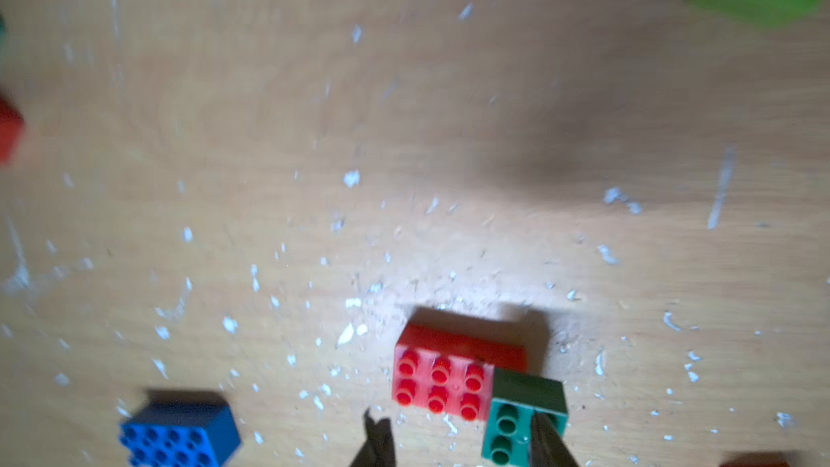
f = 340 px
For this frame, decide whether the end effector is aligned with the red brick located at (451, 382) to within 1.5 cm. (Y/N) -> N.
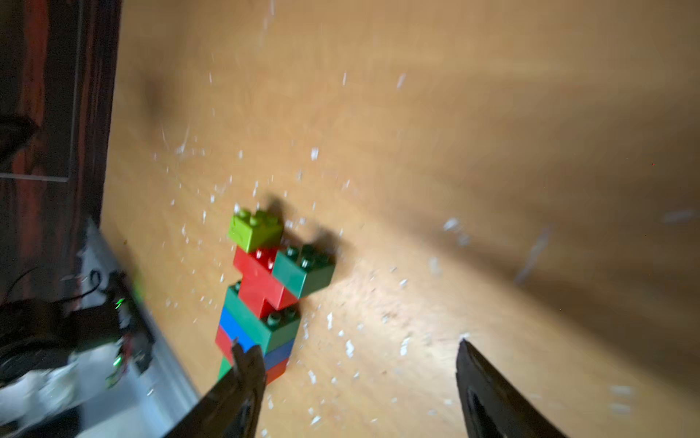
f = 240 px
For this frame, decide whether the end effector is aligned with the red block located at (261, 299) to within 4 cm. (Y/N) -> N.
